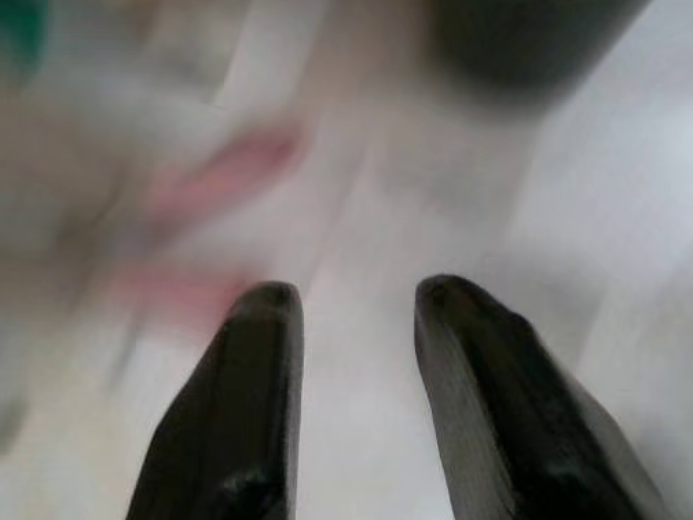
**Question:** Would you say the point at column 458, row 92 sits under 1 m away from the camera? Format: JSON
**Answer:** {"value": true}

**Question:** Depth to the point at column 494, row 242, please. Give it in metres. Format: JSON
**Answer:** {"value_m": 0.678}

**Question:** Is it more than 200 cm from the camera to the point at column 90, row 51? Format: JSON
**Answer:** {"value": false}

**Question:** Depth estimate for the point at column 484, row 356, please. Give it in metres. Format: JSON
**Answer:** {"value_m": 0.072}

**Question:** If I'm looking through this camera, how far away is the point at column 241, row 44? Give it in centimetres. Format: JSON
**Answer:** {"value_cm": 81.0}

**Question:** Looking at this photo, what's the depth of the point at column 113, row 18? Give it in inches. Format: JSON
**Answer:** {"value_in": 33.2}

